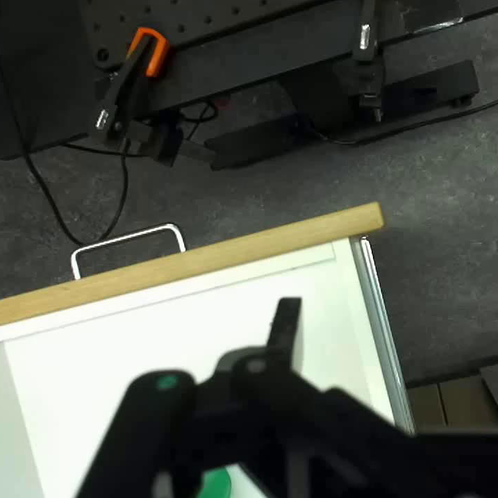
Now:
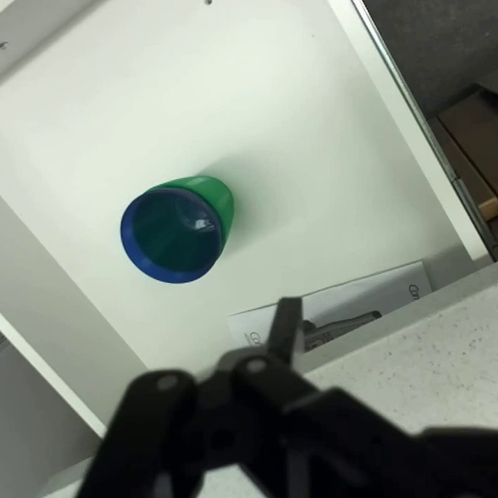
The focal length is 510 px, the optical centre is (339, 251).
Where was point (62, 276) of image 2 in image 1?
out of view
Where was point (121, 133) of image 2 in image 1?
hidden
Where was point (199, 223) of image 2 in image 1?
out of view
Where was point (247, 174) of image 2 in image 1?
hidden
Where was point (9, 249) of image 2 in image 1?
[8, 472]
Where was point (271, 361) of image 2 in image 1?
on the gripper
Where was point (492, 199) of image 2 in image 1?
out of view
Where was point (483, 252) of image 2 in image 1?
out of view
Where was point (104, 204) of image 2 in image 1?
hidden
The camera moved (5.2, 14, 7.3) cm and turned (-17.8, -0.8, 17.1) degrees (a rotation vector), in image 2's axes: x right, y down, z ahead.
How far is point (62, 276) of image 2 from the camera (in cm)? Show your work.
Same point in image 1: out of view, so can't triangulate
Estimated depth ~ 52.5 cm
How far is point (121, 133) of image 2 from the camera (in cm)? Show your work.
Same point in image 1: hidden, so can't triangulate
Estimated depth ~ 46.7 cm
